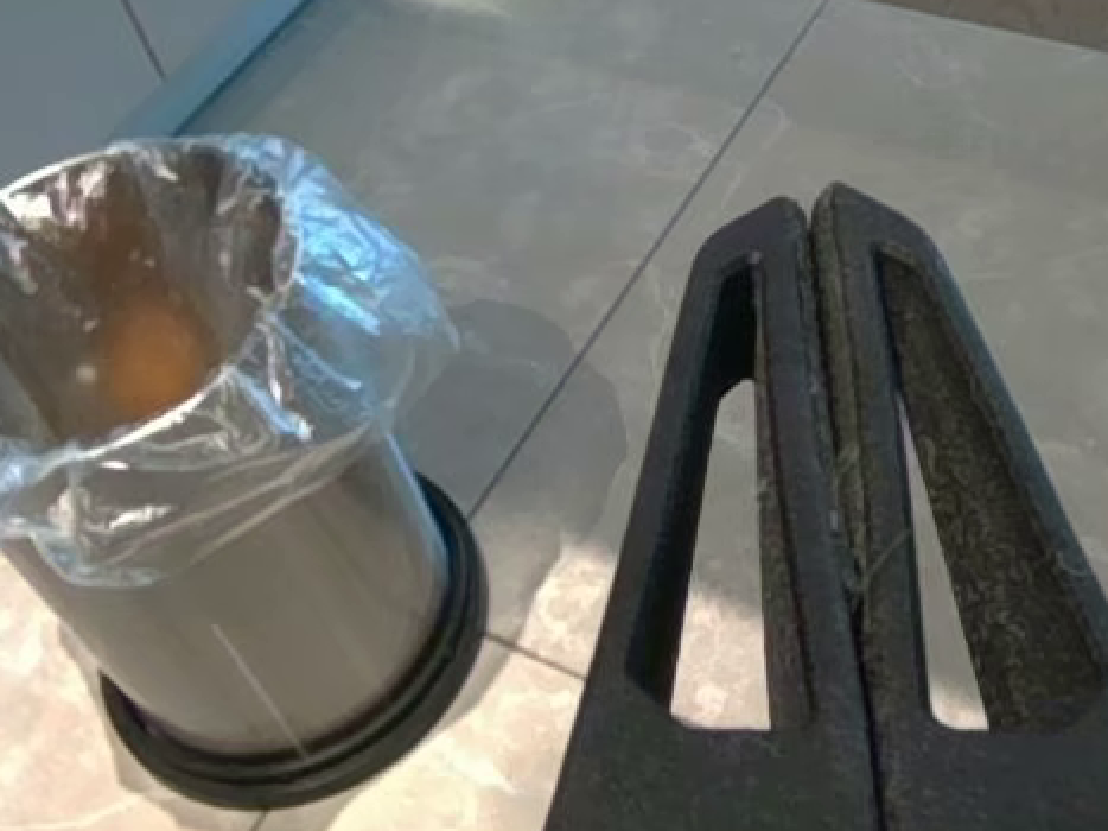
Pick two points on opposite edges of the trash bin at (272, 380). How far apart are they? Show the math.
Real size ≈ 22.6 cm
Edge pixels: (58, 612), (399, 245)
Size in the image = √((399 − 58)² + (612 − 245)²) = 501 px
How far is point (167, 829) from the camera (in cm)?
82.1
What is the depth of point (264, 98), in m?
1.185
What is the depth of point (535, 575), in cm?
89.1
